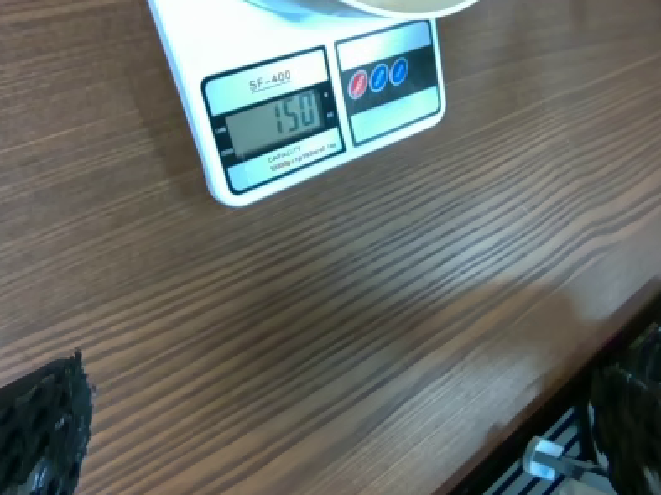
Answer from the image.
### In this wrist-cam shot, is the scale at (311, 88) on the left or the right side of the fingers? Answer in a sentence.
The lateral correction needed for the scale at (311, 88) is to the left.

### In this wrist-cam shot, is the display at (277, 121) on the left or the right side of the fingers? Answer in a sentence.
The lateral correction needed for the display at (277, 121) is to the left.

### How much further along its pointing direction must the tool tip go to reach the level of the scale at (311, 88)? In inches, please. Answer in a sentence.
For the fingertips to be even with the scale at (311, 88), the arm must advance 7.6 in.

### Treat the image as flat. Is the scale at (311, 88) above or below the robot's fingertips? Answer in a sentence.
The scale at (311, 88) appears above the robot's fingertips in the image.

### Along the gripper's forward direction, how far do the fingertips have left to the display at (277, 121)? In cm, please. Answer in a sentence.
The remaining forward travel before the fingers are even with the display at (277, 121) is 17.8 cm.

